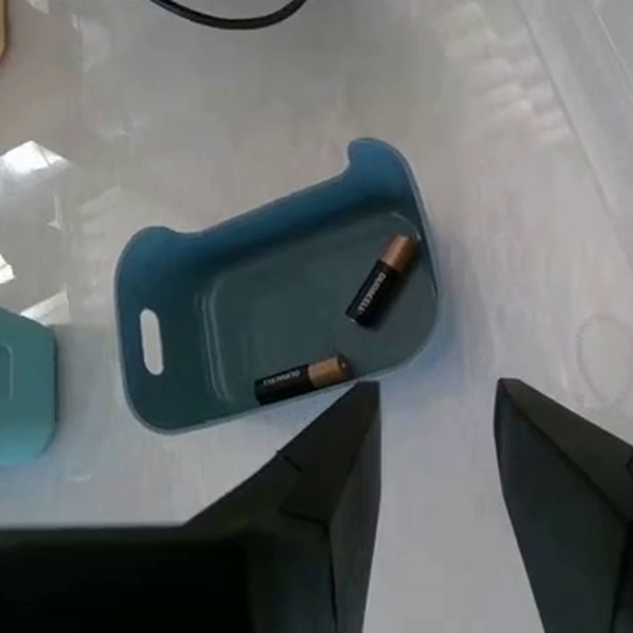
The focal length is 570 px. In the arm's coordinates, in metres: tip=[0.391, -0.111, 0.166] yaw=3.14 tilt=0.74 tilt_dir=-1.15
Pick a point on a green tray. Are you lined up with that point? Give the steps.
Green tray: pixel (0, 396)
Going straight down, the gripper lands at: (535, 459)
Gap right in the image ~ -0.275 m
Gap up in the image ~ 0.035 m
Image right, in the arm's axes = (cos(yaw), sin(yaw)) = (cos(3.14), sin(3.14)) = (-1.000, 0.002)
Image up, in the arm's axes = (-sin(yaw), cos(yaw)) = (-0.002, -1.000)
Move = gap right * image right + gap up * image up = -0.275 * (-1.000, 0.002) + 0.035 * (-0.002, -1.000) = (0.275, -0.036) m
New position = tip + move = (0.391, -0.111) + (0.275, -0.036) = (0.666, -0.147) m
Distance to move = sqrt(0.275**2 + (-0.036)**2) = 0.277 m
Lined up (within 0.02 m)? 0.277 >= 0.02, so no
